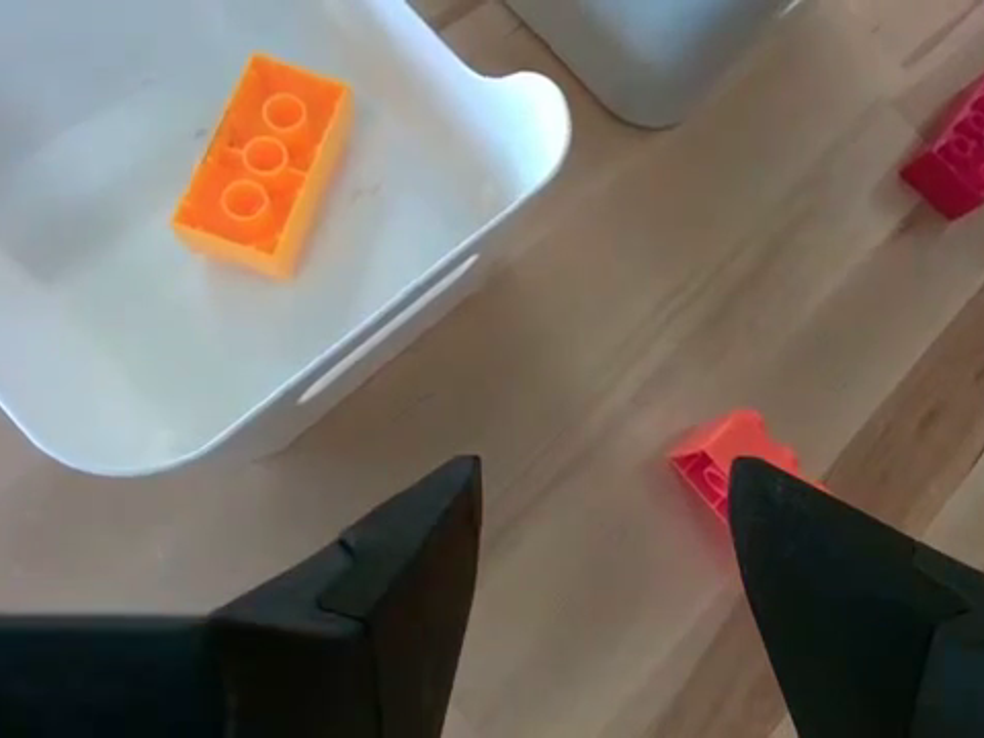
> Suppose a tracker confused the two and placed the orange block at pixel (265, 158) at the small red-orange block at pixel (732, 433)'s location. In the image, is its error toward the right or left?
right
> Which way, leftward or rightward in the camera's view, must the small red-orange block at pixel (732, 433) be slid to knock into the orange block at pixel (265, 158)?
leftward
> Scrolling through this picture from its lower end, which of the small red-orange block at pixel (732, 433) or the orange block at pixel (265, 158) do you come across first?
the small red-orange block
